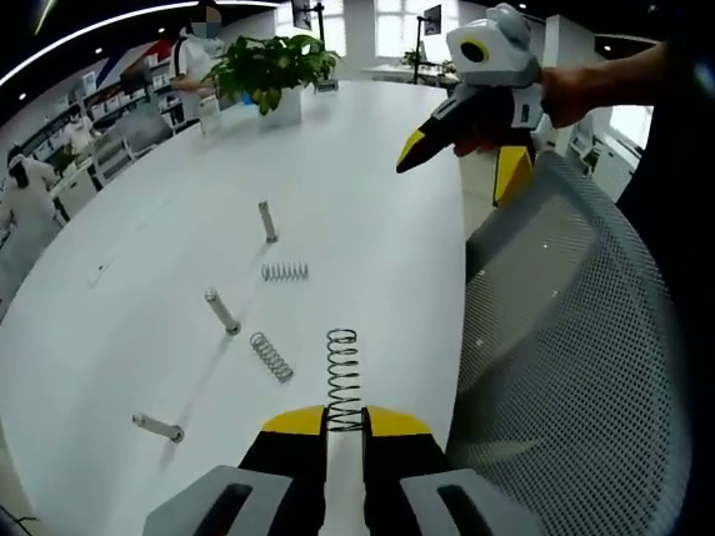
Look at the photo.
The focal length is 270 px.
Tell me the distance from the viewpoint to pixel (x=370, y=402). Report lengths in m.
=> 0.196 m
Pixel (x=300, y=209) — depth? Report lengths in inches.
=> 15.0 in
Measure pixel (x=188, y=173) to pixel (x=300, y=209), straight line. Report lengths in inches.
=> 15.9 in
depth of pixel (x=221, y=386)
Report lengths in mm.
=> 202 mm
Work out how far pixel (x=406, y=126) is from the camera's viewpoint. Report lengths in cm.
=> 67.2 cm
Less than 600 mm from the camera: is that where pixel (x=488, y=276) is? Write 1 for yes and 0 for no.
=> 1
